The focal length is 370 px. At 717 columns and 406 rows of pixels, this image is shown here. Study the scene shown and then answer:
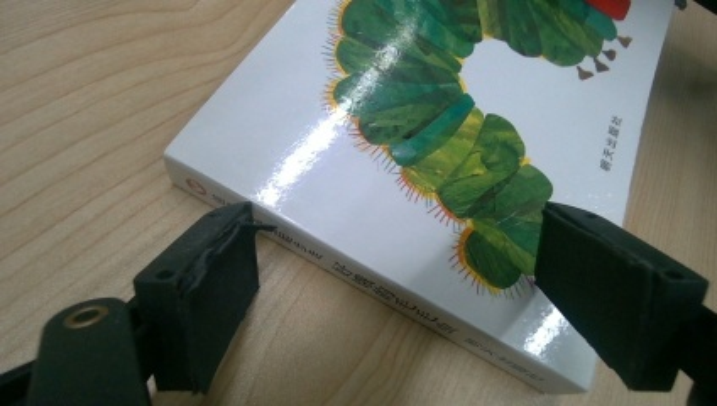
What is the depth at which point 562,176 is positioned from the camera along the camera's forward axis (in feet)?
0.377

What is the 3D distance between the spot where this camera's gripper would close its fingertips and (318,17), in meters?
0.070

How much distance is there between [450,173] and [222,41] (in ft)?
0.343

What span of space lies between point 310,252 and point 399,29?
0.079m

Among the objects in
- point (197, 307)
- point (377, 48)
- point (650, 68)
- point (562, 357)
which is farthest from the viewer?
point (650, 68)

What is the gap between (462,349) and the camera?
112 millimetres

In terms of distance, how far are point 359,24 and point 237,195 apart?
2.75 inches

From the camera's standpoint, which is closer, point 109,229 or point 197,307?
point 197,307

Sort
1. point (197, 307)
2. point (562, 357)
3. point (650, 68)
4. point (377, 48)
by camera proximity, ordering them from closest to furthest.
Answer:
point (197, 307) < point (562, 357) < point (377, 48) < point (650, 68)

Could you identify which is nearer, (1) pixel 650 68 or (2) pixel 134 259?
(2) pixel 134 259

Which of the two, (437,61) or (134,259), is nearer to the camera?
(134,259)

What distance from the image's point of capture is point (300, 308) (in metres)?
0.104

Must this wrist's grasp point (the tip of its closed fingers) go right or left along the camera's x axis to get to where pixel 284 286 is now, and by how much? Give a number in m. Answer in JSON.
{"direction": "left", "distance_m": 0.031}

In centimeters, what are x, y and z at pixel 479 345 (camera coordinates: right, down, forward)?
(3.5, 4.2, 10.7)

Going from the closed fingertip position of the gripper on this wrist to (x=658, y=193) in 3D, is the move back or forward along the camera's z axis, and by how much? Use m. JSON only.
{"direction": "forward", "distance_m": 0.062}

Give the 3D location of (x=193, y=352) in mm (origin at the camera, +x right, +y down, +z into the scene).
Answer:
(-28, 25, 61)

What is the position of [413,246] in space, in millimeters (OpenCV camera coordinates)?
(15, 12, 104)

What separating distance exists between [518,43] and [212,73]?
115 millimetres

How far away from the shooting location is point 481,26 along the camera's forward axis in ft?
0.446

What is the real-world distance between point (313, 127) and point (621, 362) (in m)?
0.085

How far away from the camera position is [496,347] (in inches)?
4.07

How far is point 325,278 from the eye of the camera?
0.362 feet

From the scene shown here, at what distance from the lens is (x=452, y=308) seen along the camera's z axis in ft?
0.330

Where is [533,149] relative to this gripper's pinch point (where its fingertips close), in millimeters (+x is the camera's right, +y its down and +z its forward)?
(46, -24, 2)

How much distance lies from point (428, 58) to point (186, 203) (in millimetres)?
89

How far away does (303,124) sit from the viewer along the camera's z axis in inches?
3.88

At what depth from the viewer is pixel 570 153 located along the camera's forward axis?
12.1 centimetres
